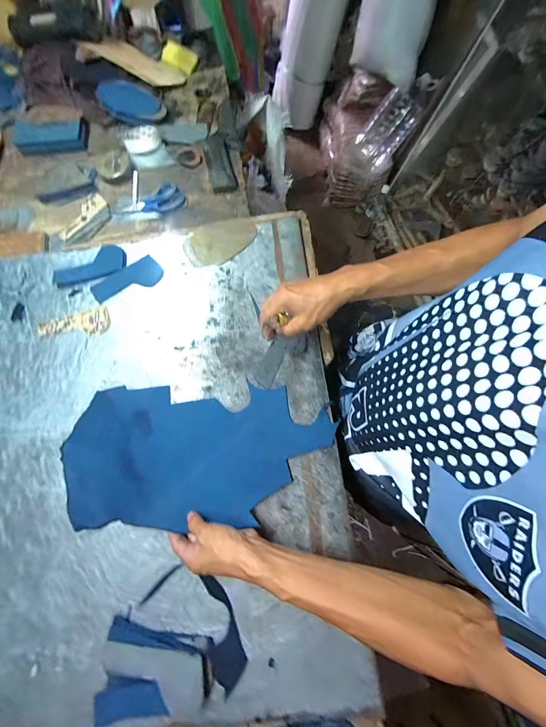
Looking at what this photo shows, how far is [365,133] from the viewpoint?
4.626 ft

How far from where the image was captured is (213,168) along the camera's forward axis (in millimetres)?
655

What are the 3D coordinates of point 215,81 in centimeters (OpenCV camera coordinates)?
(-15.2, -75.0, 76.7)

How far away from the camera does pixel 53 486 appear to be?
1.496ft

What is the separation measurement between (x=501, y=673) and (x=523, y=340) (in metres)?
0.263

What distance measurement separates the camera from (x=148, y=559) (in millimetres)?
426

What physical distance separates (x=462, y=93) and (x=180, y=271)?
157.9 centimetres

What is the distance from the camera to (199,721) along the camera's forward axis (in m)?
0.364

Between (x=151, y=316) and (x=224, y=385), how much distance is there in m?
0.194

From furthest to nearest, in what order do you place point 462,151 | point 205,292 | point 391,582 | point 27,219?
point 462,151 > point 27,219 > point 205,292 > point 391,582

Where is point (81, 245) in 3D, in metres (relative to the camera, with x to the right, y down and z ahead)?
(-0.389, -0.240, 0.585)

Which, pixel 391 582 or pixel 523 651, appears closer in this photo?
pixel 523 651

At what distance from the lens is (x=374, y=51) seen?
1439 millimetres

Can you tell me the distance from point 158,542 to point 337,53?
7.770 feet

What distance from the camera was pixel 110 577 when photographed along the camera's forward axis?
1.381ft

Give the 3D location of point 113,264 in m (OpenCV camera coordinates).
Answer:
(-0.308, -0.191, 0.557)

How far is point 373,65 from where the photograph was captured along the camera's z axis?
4.946 ft

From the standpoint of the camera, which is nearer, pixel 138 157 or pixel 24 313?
pixel 24 313

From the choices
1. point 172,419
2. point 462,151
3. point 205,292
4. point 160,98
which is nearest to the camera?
point 172,419

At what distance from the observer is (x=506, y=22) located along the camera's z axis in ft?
3.348

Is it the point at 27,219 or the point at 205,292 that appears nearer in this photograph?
the point at 205,292

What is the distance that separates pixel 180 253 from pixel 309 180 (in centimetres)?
147.1

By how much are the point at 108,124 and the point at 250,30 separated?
480 millimetres
